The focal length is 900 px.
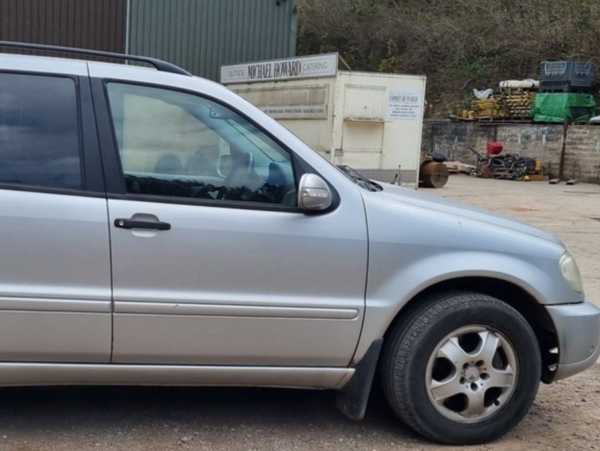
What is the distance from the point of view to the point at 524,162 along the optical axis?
1058 inches

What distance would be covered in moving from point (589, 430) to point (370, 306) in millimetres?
1470

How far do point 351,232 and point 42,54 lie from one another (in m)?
1.89

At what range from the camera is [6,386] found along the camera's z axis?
14.0 feet

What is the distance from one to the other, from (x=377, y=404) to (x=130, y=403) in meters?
1.34

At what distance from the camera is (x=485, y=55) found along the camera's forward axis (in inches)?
1354

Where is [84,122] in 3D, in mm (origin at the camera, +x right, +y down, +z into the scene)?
(-969, -466, 4002)

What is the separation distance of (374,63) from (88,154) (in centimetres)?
3654

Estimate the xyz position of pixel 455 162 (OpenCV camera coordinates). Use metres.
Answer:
(4.70, -1.92, 28.73)

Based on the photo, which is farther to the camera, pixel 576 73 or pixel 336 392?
pixel 576 73

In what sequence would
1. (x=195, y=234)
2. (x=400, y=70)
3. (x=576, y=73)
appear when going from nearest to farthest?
(x=195, y=234), (x=576, y=73), (x=400, y=70)

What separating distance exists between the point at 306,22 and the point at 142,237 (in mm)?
38210

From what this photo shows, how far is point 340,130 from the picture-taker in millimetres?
18968

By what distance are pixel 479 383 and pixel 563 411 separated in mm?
996

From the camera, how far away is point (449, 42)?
3613 centimetres

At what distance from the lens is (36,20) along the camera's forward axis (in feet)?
60.1

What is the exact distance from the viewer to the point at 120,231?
3.87 metres

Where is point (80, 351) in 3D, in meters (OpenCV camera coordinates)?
(-0.97, 0.56, 3.89)

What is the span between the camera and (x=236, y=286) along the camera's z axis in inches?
158

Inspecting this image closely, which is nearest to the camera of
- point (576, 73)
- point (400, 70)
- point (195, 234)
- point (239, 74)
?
point (195, 234)

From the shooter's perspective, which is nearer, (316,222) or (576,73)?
(316,222)

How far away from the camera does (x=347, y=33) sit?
40884mm
